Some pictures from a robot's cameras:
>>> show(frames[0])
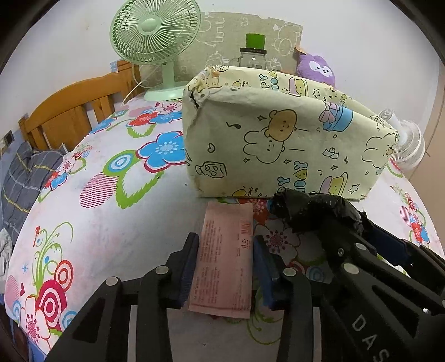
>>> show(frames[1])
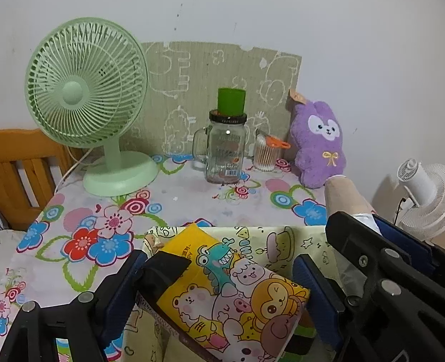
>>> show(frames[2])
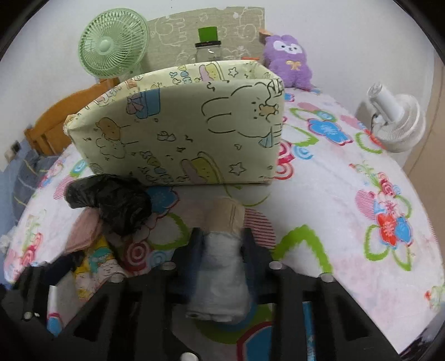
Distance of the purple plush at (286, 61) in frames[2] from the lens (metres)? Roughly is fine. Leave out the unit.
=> 0.35
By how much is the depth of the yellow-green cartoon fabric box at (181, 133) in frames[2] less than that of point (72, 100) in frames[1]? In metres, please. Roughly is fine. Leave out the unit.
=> 0.13
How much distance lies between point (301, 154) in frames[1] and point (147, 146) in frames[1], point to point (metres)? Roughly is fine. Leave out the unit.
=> 0.38
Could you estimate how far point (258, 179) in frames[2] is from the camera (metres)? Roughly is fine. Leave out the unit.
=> 0.15
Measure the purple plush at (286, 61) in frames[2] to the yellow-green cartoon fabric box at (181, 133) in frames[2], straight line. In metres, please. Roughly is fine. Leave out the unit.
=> 0.45
